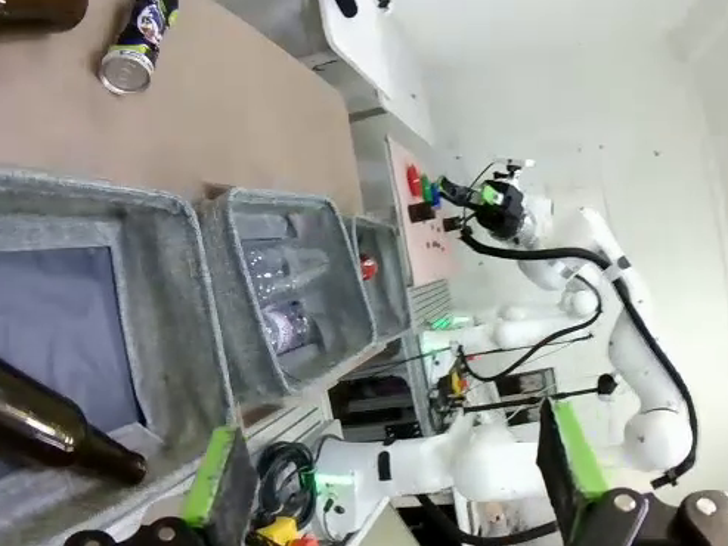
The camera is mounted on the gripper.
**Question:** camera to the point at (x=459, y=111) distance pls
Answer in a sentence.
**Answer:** From the lens, the point at (x=459, y=111) is about 367.8 cm away.

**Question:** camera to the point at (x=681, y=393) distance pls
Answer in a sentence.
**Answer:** From the lens, the point at (x=681, y=393) is about 83.6 cm away.

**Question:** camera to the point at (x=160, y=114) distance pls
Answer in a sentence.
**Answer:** From the lens, the point at (x=160, y=114) is about 54.9 cm away.

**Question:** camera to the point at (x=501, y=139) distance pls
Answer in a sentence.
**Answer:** From the lens, the point at (x=501, y=139) is about 358.6 cm away.

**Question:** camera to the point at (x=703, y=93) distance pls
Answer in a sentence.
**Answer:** From the lens, the point at (x=703, y=93) is about 285.4 cm away.

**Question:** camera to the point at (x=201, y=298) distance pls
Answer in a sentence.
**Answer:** From the lens, the point at (x=201, y=298) is about 45.2 cm away.

